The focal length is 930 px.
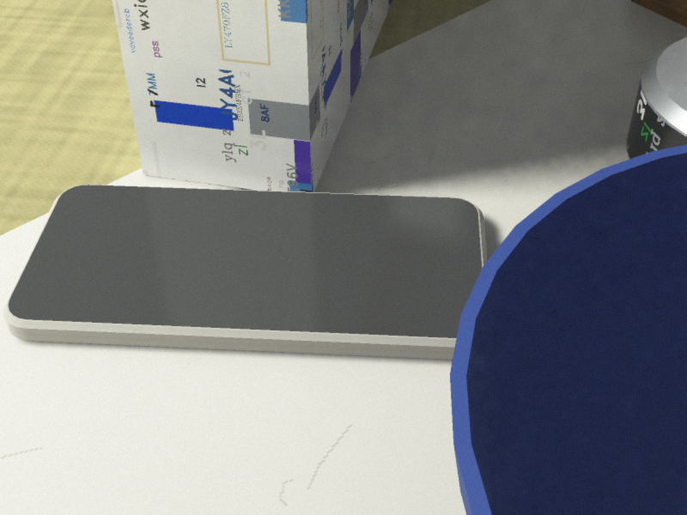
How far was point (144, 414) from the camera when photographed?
0.816 feet

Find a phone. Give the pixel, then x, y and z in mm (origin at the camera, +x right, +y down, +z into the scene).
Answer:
(251, 271), at (-28, 4, 280)

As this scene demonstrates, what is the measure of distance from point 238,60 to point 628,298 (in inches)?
5.47

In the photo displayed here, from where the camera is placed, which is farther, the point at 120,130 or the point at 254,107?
the point at 120,130

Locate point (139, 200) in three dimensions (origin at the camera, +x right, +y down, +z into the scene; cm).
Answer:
(-6.7, -1.9, 30.7)

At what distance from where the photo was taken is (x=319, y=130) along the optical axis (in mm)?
317

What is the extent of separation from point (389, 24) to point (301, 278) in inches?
7.19

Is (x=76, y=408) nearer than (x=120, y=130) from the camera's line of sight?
Yes

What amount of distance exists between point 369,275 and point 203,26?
92mm

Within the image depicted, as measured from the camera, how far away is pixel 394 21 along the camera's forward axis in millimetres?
421

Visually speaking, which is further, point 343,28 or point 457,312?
point 343,28

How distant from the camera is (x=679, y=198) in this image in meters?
0.230

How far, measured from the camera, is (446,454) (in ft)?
0.782

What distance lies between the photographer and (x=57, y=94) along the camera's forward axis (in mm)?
374

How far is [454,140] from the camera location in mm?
347

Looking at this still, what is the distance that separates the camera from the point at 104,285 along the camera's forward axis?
275 mm

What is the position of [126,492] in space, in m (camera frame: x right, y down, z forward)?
(-0.053, 0.058, 0.230)

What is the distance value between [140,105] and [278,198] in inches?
2.20
